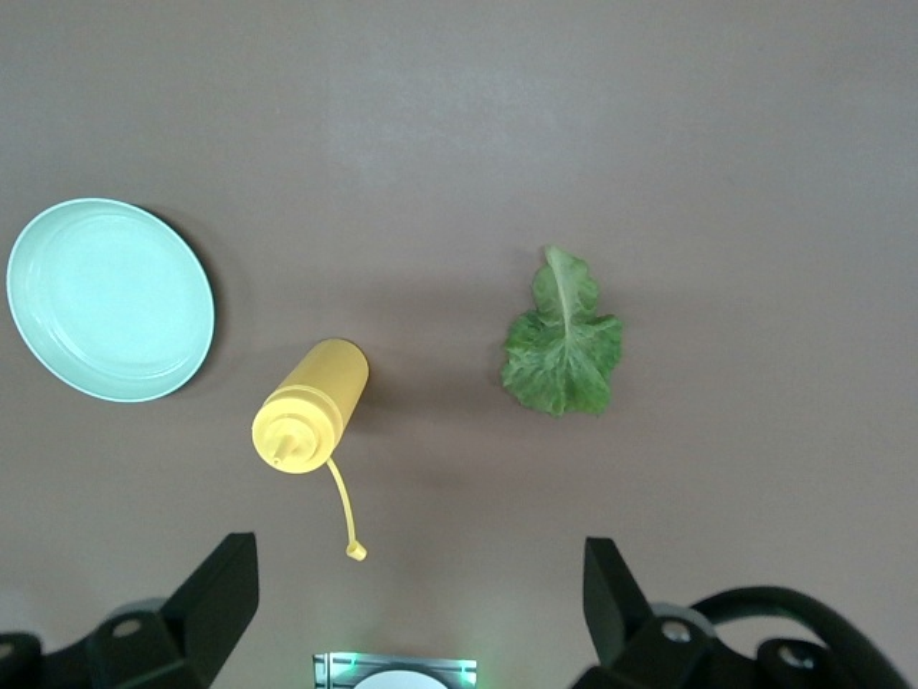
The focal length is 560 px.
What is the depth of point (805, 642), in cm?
9.8
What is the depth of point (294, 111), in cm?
49.8
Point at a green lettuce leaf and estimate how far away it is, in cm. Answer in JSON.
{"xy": [562, 342], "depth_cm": 53.3}
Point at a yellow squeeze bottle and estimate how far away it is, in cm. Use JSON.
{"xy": [309, 409], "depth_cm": 40.1}
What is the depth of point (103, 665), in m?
0.10
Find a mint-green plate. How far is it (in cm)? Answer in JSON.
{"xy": [111, 299], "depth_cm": 54.7}
